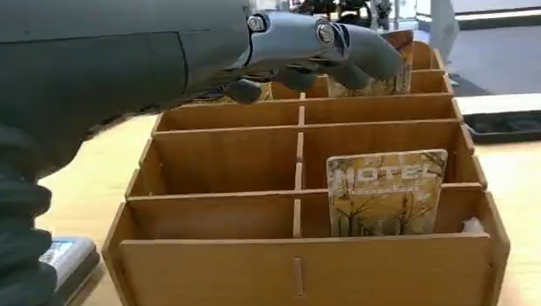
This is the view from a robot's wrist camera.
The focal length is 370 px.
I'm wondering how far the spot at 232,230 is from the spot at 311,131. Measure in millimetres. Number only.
77
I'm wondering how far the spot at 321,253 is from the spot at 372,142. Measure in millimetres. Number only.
84
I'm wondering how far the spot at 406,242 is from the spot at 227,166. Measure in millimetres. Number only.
128
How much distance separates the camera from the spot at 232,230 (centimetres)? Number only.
21.4
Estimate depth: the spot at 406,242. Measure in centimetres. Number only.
17.2
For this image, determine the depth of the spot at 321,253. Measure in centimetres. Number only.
18.0
